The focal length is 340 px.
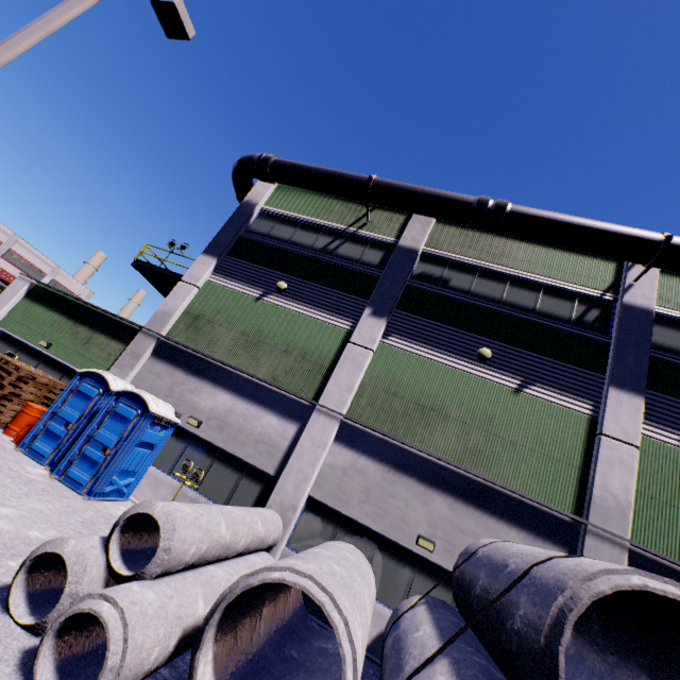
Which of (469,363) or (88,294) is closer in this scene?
(469,363)

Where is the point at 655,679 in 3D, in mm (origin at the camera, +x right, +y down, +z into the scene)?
(3978, 4286, 4293)

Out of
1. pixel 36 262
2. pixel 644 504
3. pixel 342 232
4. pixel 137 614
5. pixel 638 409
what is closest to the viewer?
pixel 137 614

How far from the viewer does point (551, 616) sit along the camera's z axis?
11.4 ft

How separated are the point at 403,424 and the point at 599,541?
5612mm

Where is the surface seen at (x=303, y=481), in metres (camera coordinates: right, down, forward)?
(-1.10, 4.25, 10.18)

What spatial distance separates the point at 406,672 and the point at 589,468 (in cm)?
799

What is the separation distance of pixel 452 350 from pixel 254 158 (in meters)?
12.0

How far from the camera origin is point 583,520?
8812 mm

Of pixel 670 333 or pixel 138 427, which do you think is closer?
pixel 138 427

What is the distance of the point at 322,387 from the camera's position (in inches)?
461

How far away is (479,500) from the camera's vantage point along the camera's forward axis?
954 cm

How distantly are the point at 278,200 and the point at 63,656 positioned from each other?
16.3 m

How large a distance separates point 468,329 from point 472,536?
6.38m

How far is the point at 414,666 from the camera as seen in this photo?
446 cm

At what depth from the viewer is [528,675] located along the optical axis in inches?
140

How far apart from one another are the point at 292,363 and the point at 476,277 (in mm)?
7724

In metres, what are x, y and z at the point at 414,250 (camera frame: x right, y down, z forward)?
(3.01, -3.61, 13.66)

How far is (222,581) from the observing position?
586cm

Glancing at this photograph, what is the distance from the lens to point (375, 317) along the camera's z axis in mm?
12469

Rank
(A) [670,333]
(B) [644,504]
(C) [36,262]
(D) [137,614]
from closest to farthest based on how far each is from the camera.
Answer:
(D) [137,614] → (B) [644,504] → (A) [670,333] → (C) [36,262]

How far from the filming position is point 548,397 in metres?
10.6

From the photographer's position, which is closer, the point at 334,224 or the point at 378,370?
the point at 378,370
